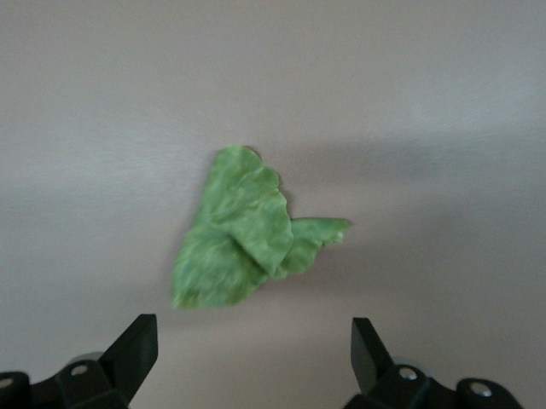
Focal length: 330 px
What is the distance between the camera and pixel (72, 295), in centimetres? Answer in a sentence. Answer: Looking through the camera, pixel (72, 295) is about 25 centimetres away.
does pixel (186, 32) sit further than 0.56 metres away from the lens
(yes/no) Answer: no
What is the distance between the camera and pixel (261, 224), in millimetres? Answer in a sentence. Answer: From the viewpoint of this photo, pixel (261, 224) is 232 millimetres away.
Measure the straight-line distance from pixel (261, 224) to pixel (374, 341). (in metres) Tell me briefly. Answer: Straight-line distance, pixel (261, 224) to pixel (374, 341): 0.12 metres.
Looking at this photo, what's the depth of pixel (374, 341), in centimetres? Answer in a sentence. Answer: Looking through the camera, pixel (374, 341) is about 13 centimetres away.
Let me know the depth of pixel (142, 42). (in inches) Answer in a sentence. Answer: Pixel (142, 42) has a depth from the camera of 9 inches.
